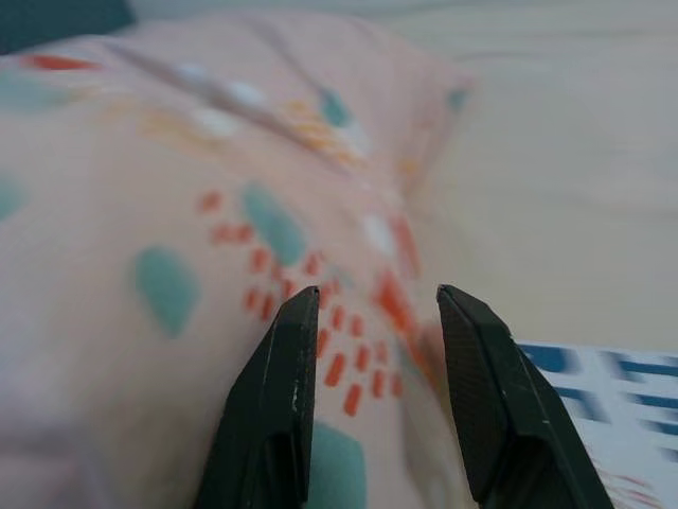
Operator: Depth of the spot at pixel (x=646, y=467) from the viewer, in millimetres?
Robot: 187 millimetres.
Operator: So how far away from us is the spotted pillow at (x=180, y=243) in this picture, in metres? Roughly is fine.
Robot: Looks like 0.10 metres.
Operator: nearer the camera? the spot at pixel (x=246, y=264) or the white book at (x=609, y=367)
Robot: The spot at pixel (x=246, y=264) is the nearer one.
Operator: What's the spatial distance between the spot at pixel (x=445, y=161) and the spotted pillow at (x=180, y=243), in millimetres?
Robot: The distance is about 339 millimetres.
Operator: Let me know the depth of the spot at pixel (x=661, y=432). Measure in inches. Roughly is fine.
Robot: Looks like 8 inches.
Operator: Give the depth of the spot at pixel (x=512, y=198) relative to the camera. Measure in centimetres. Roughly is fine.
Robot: Estimated at 35 centimetres.
